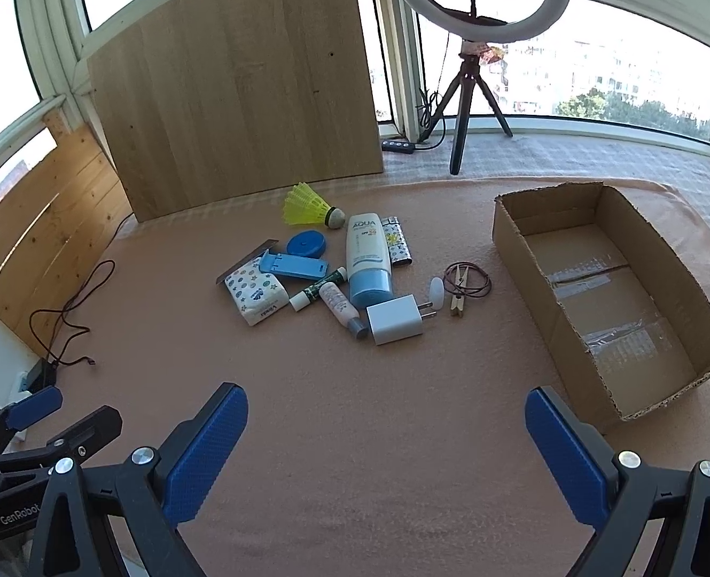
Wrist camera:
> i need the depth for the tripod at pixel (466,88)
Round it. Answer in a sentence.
From the lens, the tripod at pixel (466,88) is about 41cm away.
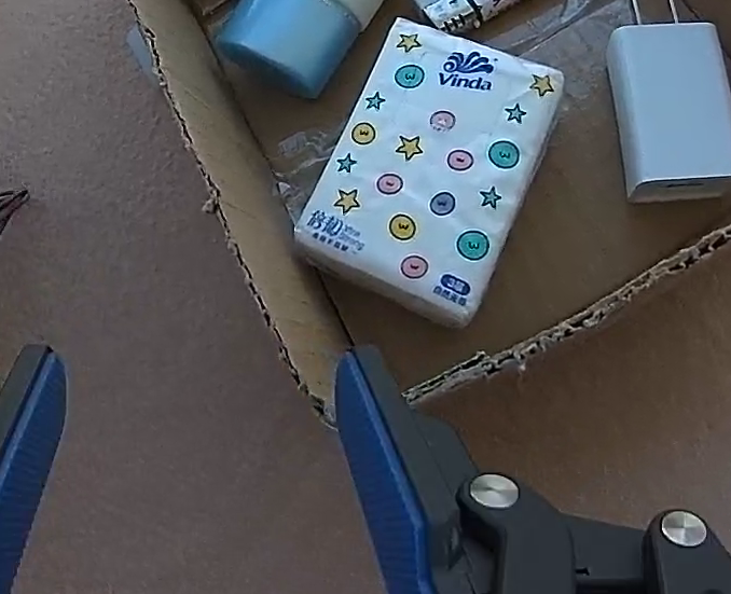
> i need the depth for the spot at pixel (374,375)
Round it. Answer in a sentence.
From the lens, the spot at pixel (374,375) is about 11cm away.
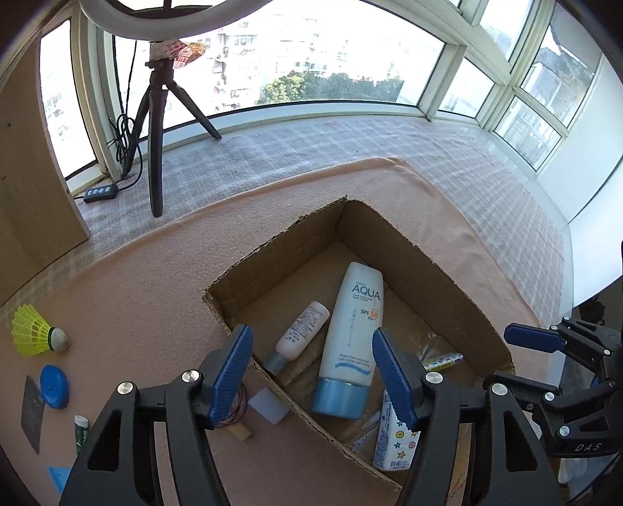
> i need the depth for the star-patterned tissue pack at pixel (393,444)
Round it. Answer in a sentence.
From the lens, the star-patterned tissue pack at pixel (393,444) is about 14cm away.
